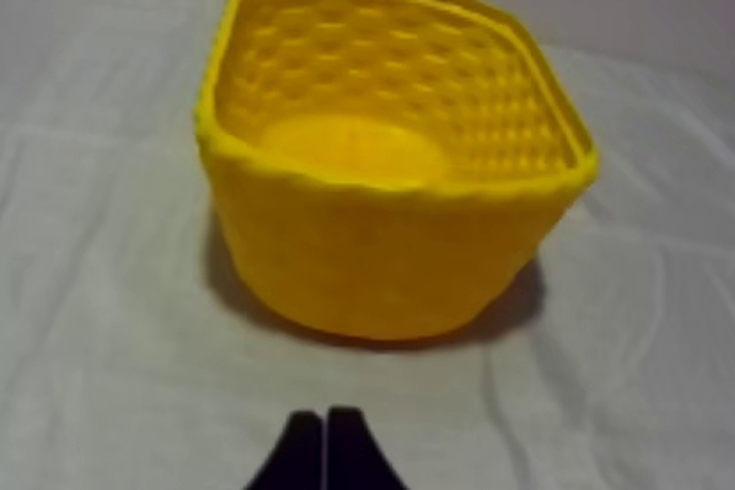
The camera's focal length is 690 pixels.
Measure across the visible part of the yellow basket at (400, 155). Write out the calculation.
Physical span ≈ 16.1 cm
Opposite edges: (197, 117), (571, 203)
Span in pixels = √((571 - 197)² + (203 - 117)²) = 384 px
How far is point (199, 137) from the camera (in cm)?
27.0
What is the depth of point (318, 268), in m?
0.30
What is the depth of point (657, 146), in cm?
52.5
